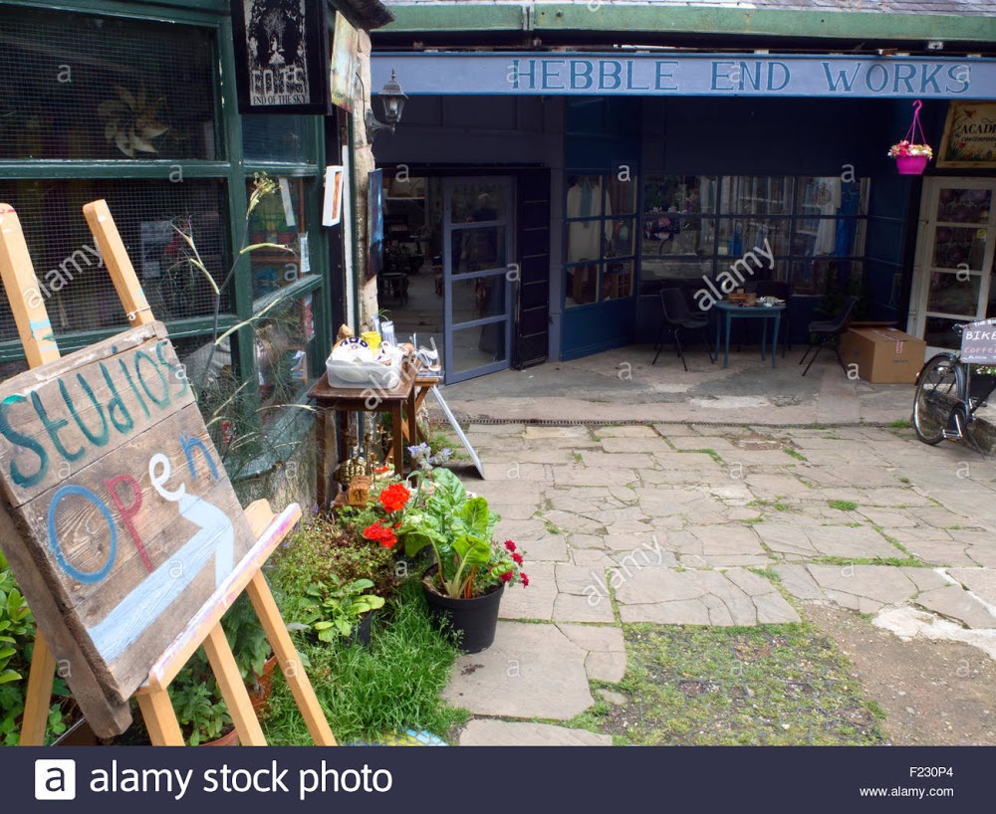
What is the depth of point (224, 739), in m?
3.229
